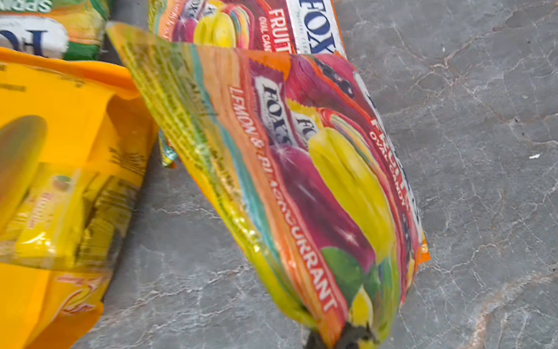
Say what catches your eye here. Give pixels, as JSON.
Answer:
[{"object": "packet", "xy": [306, 179]}]

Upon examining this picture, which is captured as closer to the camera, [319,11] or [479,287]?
[479,287]

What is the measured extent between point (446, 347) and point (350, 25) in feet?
0.77

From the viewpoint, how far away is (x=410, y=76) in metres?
0.25

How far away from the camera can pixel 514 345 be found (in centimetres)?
19.2

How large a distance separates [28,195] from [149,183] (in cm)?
6.8

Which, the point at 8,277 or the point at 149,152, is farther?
the point at 149,152

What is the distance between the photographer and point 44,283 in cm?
18.3

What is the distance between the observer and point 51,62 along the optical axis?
0.23m

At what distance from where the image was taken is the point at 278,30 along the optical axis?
0.757 ft

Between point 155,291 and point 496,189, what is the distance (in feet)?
0.79

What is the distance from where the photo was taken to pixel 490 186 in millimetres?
218

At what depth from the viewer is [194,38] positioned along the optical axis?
23.8 cm

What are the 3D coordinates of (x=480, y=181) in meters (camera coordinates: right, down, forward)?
(0.146, 0.005, 0.220)

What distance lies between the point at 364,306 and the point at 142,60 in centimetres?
8.2

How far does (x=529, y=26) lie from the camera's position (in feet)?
0.80

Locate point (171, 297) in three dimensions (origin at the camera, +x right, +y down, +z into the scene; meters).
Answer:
(-0.066, 0.073, 0.231)

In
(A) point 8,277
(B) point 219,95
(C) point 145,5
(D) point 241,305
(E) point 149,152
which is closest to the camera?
(B) point 219,95
